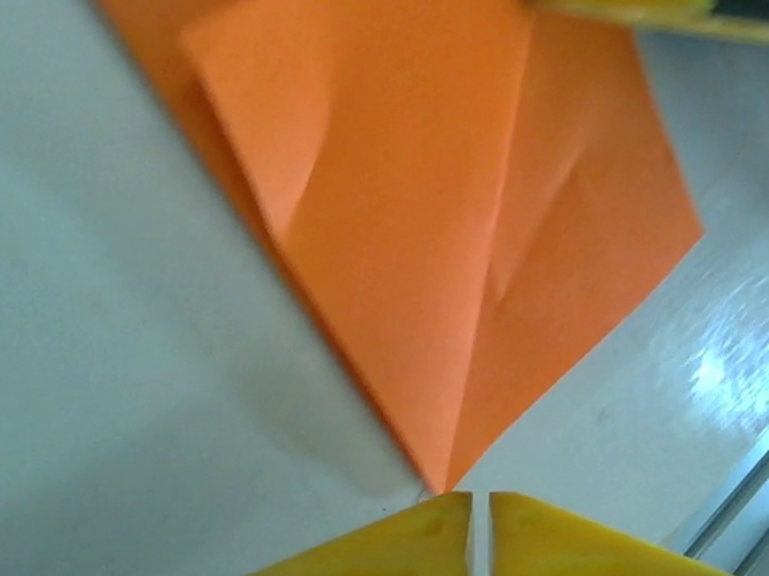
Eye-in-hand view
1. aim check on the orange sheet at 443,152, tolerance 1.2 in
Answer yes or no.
no
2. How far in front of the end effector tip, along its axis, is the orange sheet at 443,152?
Around 5.3 cm to go.
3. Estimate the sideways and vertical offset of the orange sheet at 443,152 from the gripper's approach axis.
It's 0.7 cm left and 4.3 cm up.
